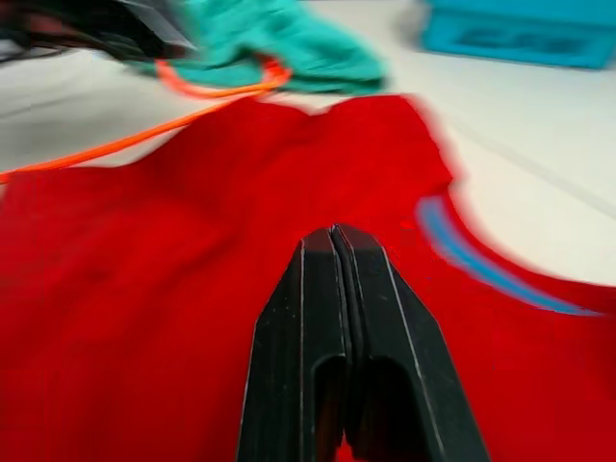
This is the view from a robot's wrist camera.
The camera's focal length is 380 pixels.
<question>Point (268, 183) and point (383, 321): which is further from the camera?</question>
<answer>Point (268, 183)</answer>
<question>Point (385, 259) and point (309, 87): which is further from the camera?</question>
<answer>Point (309, 87)</answer>
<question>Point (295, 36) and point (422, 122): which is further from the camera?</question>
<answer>Point (295, 36)</answer>
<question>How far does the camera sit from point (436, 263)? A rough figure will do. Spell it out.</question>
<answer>Eighteen centimetres</answer>
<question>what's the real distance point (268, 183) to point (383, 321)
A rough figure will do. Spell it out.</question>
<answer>Fifteen centimetres</answer>
